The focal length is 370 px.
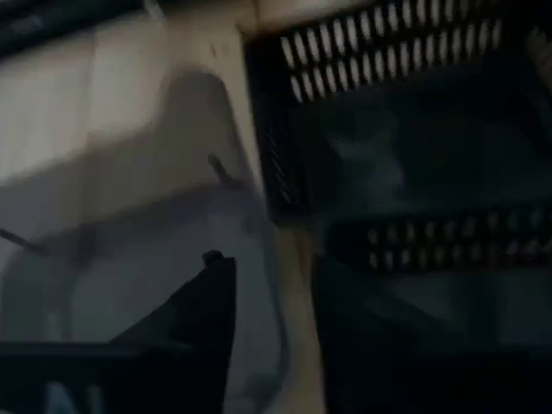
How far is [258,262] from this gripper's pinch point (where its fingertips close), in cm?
9.3

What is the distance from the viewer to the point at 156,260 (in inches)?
8.42

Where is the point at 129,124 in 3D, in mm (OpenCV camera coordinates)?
(-109, -61, 267)

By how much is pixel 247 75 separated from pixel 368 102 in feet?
0.25

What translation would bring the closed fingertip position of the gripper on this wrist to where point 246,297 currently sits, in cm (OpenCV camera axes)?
(-1.7, 2.7, 8.4)

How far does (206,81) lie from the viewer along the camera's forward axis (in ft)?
0.88

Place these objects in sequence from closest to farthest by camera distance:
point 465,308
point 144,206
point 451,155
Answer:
1. point 465,308
2. point 451,155
3. point 144,206

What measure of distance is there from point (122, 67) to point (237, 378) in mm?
255

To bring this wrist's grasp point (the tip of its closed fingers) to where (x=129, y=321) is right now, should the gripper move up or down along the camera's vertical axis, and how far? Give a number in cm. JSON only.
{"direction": "down", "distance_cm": 4.4}

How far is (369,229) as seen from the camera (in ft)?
0.48

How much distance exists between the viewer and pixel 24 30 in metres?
0.33

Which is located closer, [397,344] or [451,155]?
[397,344]

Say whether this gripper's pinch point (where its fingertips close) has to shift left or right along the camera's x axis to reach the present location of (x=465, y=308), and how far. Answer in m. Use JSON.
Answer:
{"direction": "right", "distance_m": 0.082}

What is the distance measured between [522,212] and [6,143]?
35.0 cm

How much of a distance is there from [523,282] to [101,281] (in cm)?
21.8

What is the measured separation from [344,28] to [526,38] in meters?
0.09

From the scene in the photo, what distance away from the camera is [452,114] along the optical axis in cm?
20.5

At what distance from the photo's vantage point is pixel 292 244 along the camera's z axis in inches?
7.96

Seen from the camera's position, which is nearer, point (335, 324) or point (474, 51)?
point (335, 324)

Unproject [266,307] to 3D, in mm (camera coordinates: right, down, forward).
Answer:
(-6, 51, 190)

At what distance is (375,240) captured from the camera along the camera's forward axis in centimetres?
15.3

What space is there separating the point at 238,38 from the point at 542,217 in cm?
22.8

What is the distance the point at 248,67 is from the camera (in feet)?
0.61

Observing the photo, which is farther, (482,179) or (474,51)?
(474,51)

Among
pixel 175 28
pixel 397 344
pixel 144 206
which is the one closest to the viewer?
pixel 397 344

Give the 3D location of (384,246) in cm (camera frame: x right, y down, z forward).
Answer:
(4.4, 1.6, 15.8)

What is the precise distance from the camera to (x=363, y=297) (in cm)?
7.9
